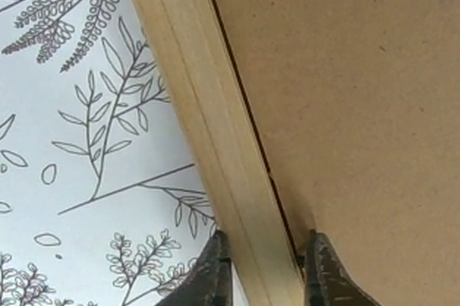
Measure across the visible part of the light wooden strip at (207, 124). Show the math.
Real size ≈ 1.5 cm
Edge pixels: (185, 133), (246, 110)
Size in pixels = √((246 - 185)² + (133 - 110)²) = 65 px
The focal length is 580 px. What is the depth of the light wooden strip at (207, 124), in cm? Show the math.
Distance from the camera = focal length · real size / size in pixels = 580 · 1.5 / 65 = 13.4 cm
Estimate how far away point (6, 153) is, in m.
0.148
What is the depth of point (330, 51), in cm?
13.4
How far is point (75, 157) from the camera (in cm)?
15.0
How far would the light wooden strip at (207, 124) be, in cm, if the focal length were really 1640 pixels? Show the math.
Distance from the camera = focal length · real size / size in pixels = 1640 · 1.5 / 65 = 37.8 cm
